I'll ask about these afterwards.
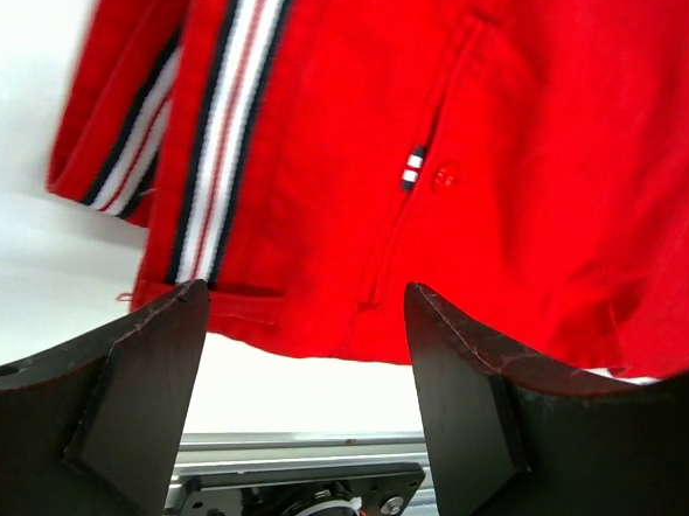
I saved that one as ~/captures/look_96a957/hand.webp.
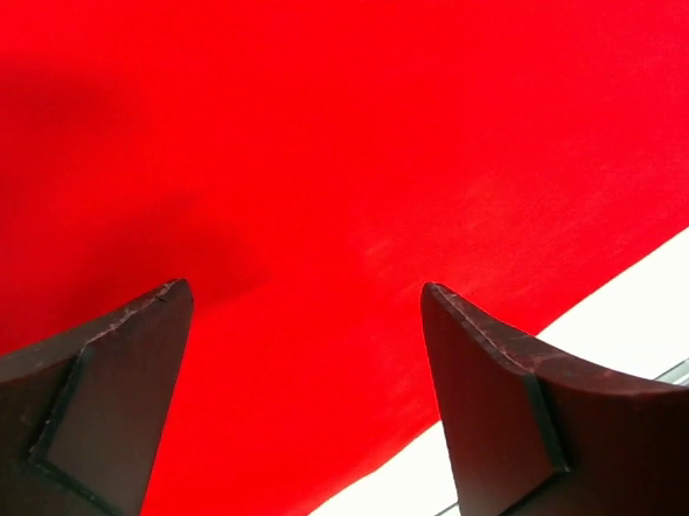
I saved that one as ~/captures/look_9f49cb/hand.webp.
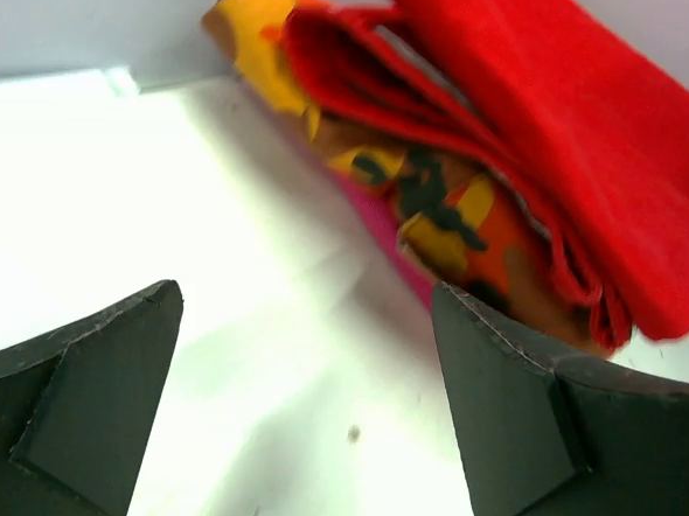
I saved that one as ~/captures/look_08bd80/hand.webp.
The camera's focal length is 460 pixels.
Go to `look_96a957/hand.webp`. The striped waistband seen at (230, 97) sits 6.7 cm from the gripper's fingertips.
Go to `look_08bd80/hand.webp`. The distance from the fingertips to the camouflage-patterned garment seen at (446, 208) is 8.8 cm.
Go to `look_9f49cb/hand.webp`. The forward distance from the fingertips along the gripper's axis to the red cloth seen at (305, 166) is 5.6 cm.
